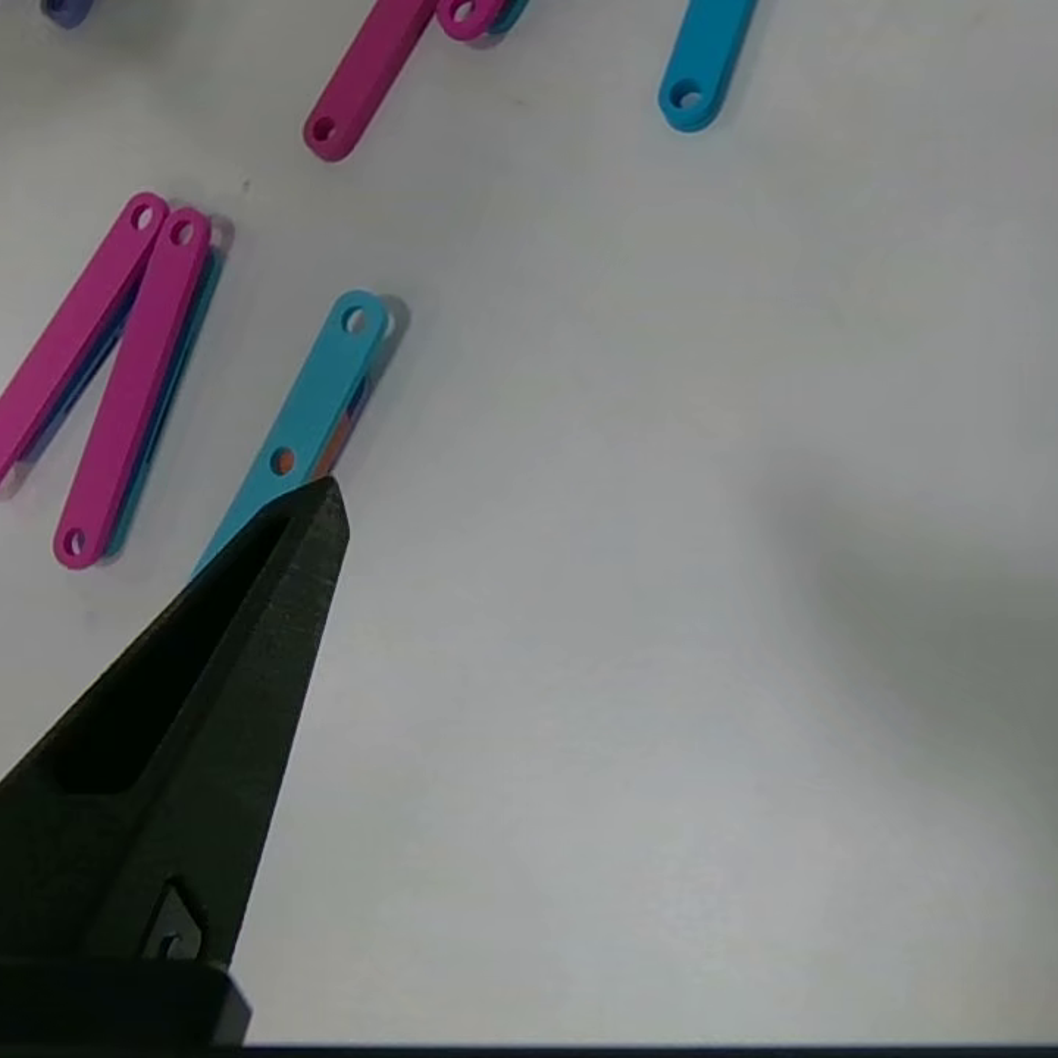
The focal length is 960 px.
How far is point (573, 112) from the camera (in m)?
0.303
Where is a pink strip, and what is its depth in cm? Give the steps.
Position in the image: (178, 262)
Edges: (73, 567), (194, 210)
Size in the image = sqrt((194 - 73)^2 + (567 - 210)^2) = 377 px
Real size: about 12.8 cm
Distance from the camera = focal length * real size / size in the image = 960 * 12.8 / 377 = 32.6 cm
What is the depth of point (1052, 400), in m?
0.246
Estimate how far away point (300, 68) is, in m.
0.340
